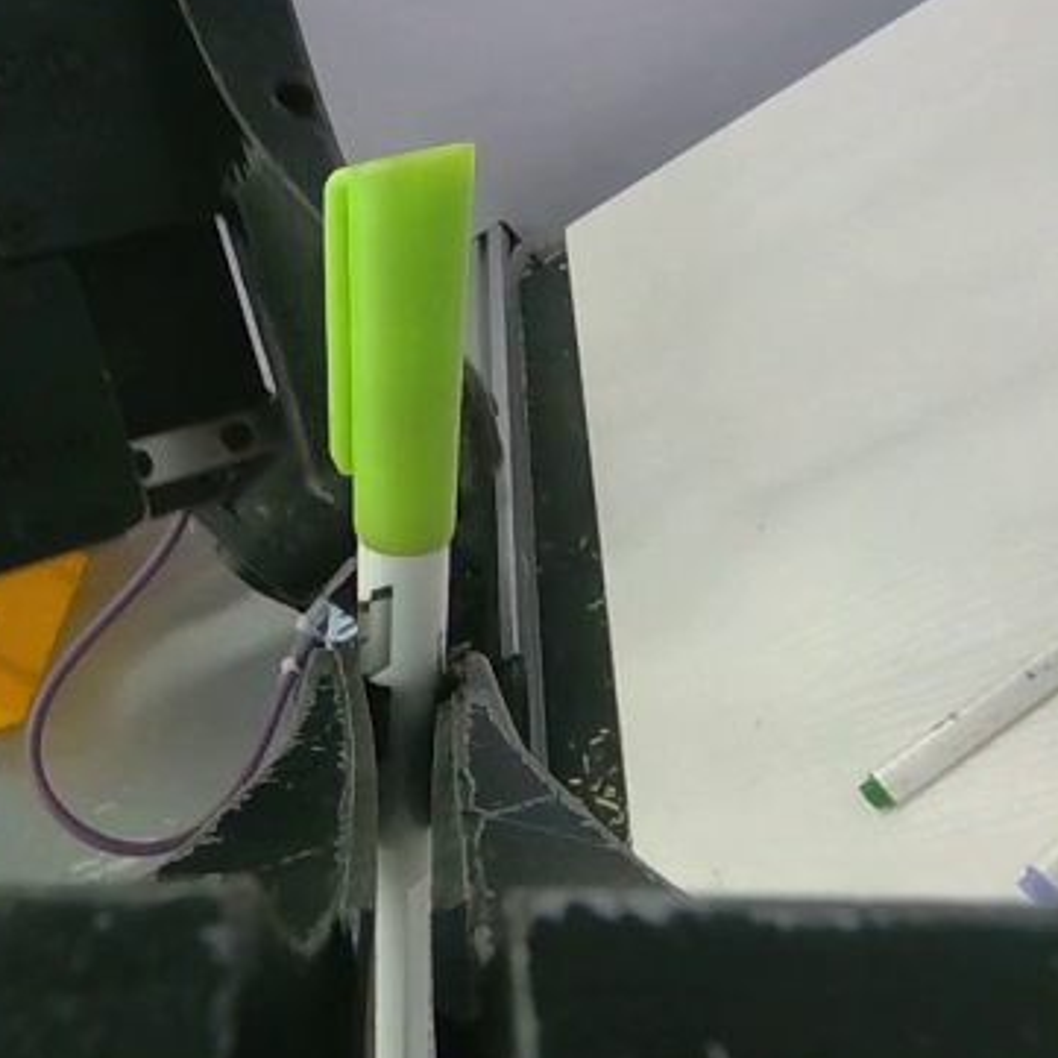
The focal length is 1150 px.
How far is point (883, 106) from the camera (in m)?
0.585
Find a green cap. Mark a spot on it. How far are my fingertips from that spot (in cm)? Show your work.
Where the fingertips would meet: pixel (413, 666), depth ≈ 14.9 cm
Green cap: pixel (400, 212), depth ≈ 10.3 cm
Forward = object depth − fingertip depth = 10.3 − 14.9 = -4.6 cm
Right of the fingertips ≈ -0.1 cm
Down from the fingertips ≈ -4.6 cm
Distance = √(forward² + right² + down²) = √((-4.6)² + (-0.1)² + (-4.6)²) = 6.5 cm
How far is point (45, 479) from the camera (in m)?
0.192
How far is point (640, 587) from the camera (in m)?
0.513
